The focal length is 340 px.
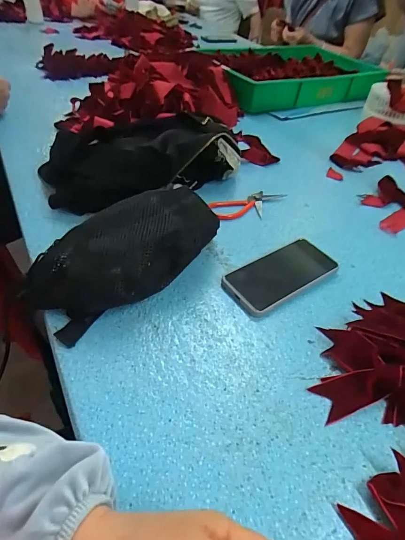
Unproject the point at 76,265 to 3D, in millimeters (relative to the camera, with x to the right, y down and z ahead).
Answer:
(-143, -6, 385)

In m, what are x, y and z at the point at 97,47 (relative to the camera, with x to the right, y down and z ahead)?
(-0.387, -0.825, 1.250)

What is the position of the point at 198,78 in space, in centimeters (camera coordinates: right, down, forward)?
(-1.2, -50.9, 89.9)

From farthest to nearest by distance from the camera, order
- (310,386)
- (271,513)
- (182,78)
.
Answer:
(182,78)
(310,386)
(271,513)

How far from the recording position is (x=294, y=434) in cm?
32.4

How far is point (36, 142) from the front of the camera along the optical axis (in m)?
0.697

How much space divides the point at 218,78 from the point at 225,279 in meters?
0.642

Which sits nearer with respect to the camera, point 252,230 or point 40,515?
point 40,515

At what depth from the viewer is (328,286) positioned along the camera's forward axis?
1.530 feet

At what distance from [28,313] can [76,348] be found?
2.124 feet

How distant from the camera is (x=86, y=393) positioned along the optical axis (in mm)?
339

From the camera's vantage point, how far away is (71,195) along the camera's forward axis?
53.2cm

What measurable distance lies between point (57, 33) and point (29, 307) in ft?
3.736

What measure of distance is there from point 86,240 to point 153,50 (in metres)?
1.096

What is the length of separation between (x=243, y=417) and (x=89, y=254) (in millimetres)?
241

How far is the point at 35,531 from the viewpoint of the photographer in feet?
0.645

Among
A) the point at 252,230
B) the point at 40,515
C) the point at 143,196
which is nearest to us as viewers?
the point at 40,515

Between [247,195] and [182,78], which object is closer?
[247,195]

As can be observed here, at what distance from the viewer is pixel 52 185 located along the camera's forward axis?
1.922 feet

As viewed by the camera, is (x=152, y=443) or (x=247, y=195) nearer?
(x=152, y=443)

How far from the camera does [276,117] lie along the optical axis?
0.901 metres

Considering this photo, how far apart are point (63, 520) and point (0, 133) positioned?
0.761 m

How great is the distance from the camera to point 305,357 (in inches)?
15.18
